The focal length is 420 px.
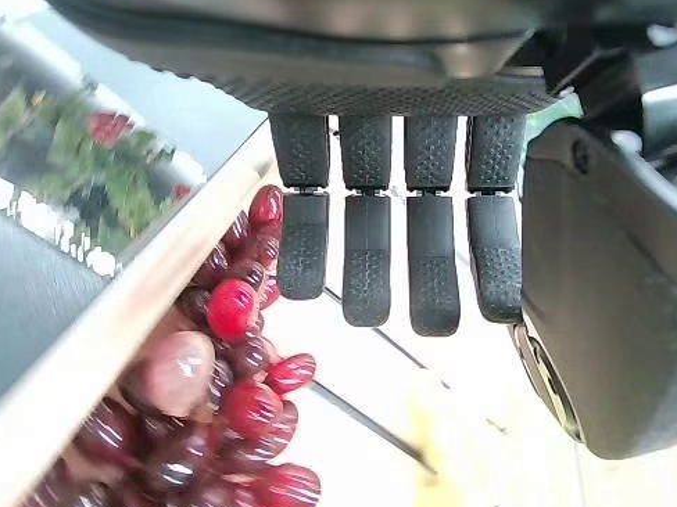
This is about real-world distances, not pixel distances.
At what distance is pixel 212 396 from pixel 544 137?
0.514 feet

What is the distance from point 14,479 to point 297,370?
0.399ft

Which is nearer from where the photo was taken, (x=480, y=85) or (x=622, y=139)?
(x=622, y=139)

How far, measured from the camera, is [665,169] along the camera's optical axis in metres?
0.048

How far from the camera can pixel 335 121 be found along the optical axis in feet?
0.420

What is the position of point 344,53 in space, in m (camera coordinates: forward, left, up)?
(0.055, -0.001, 0.026)

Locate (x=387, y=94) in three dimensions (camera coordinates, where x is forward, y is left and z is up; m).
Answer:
(0.078, -0.010, 0.030)

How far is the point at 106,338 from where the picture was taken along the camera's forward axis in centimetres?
10.7

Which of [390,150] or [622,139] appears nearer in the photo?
[622,139]

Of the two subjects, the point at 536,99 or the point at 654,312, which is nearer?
the point at 654,312

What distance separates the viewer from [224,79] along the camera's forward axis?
0.069 metres

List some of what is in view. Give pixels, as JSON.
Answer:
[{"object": "red grapes", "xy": [222, 437]}]

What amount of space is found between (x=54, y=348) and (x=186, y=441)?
8.8 centimetres

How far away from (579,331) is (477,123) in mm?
64

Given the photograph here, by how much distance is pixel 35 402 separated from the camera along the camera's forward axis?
90mm

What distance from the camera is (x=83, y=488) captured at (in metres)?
0.149

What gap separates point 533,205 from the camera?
0.075m

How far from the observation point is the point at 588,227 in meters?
0.063
